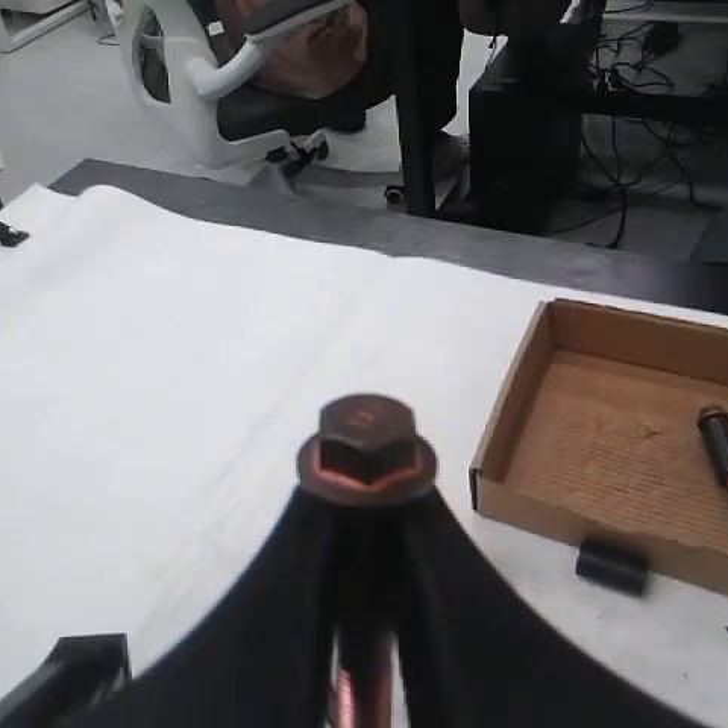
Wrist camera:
How much jaw opening does the spare sleeve seen at [616, 566] require?
a: 2 centimetres b: 3 centimetres
a: 2 centimetres
Give the 3D distance separating the spare sleeve seen at [616, 566] and the bench seen at [106, 349].
a: 19 centimetres b: 39 centimetres c: 83 centimetres d: 175 centimetres
b: 39 centimetres
how far apart the bolt seen at [366, 452] and the cardboard box seen at [636, 325]
a: 240 centimetres b: 135 centimetres c: 75 centimetres d: 42 centimetres
d: 42 centimetres
